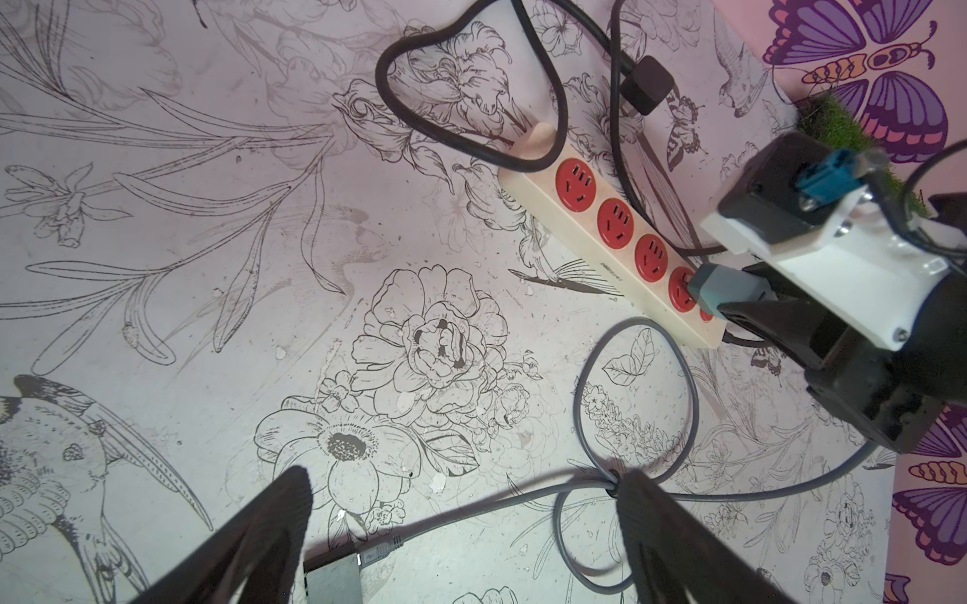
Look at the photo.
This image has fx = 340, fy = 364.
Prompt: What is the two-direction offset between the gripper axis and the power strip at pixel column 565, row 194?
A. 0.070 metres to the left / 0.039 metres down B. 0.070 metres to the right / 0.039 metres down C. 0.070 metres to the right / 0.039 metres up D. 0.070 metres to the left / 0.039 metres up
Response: C

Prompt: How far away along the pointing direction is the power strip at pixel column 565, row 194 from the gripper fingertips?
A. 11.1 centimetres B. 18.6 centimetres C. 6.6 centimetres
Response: B

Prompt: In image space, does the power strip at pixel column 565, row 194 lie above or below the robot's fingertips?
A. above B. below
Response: A

